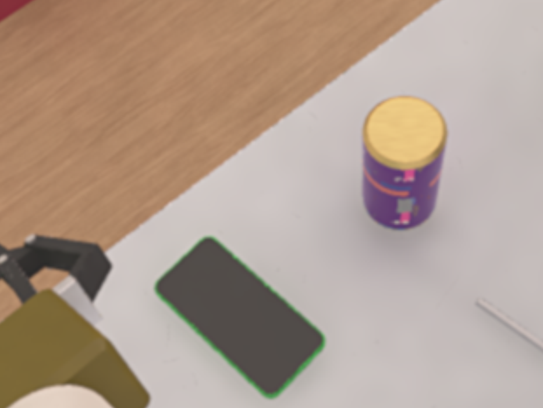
Is the can at (402, 161) nearer to the point the photo was taken from than point (56, 384)? True or false?
Answer:
false
the depth at point (102, 82) (inches)? Leave out the unit.
Answer:
74.2
What distance is the phone at (240, 316) from the camera at (inches)? Leave out the unit.
Answer:
28.6
Give the depth of point (191, 278) relative to the camera. (Unit: inches) Leave out the unit.
Answer:
29.4
closest to cam between point (114, 60) and point (295, 312)?
Answer:
point (295, 312)
dist the can at (402, 161) to the phone at (240, 316) (inches)? Leave out the unit.
Answer:
7.7
What is the distance between the camera and point (386, 149) (inches)? Leave out the unit.
Answer:
25.7
Could you work out the distance between point (56, 384) and point (114, 60) (inches)? Leave out the unit.
Answer:
66.2
